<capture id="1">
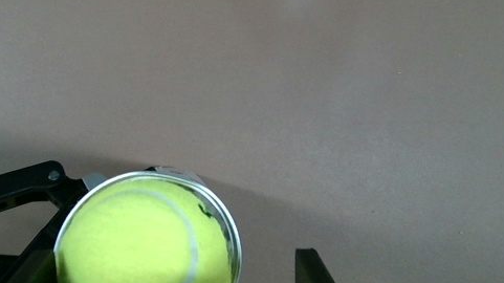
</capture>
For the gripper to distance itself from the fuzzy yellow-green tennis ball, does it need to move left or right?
Right.
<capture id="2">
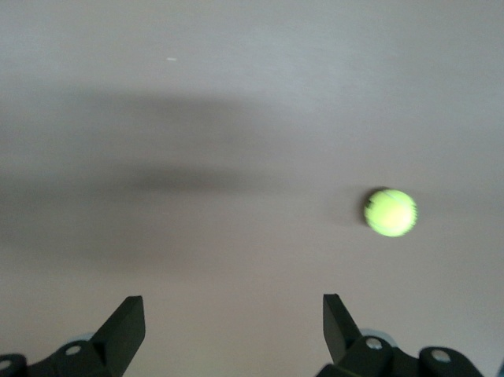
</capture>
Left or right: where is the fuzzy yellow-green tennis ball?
Right.
